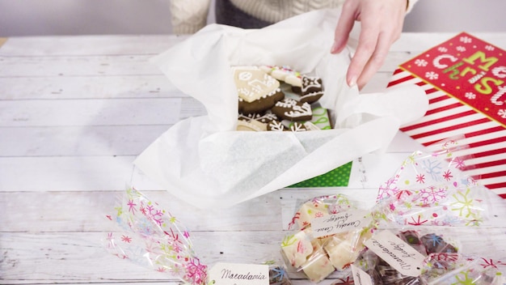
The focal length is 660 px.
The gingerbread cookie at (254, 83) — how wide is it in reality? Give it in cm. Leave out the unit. 7.0
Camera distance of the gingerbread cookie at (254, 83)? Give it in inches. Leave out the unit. 39.4
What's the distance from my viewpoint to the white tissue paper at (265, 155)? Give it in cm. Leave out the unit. 83.1
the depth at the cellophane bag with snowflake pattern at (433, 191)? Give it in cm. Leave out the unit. 78.6
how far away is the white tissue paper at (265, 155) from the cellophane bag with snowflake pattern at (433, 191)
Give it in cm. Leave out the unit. 20.8
